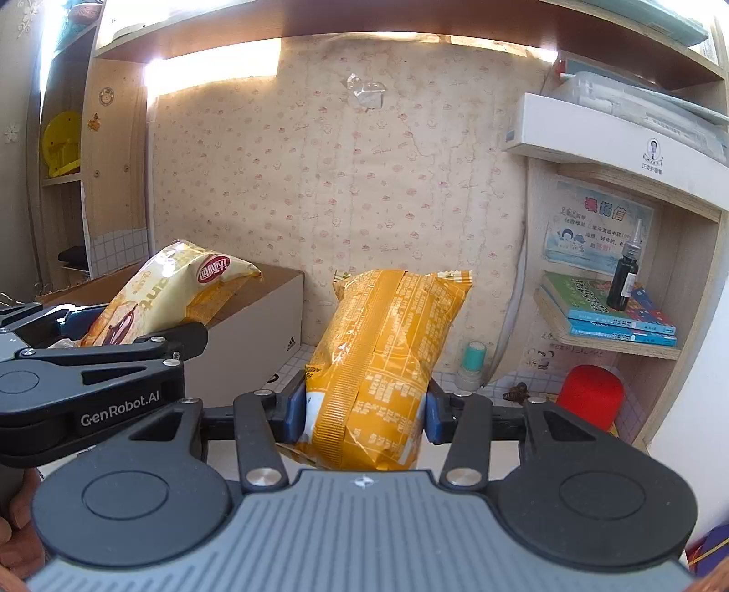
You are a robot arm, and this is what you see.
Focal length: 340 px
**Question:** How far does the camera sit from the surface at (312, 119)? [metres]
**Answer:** 0.373 metres

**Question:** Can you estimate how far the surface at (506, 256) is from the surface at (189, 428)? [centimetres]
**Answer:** 37.4 centimetres

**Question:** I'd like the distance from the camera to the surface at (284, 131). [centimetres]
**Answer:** 39.0 centimetres

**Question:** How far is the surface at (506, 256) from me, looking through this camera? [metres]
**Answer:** 0.372 metres

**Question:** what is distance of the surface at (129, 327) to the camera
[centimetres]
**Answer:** 14.0 centimetres

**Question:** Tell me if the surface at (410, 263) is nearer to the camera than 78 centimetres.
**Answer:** yes

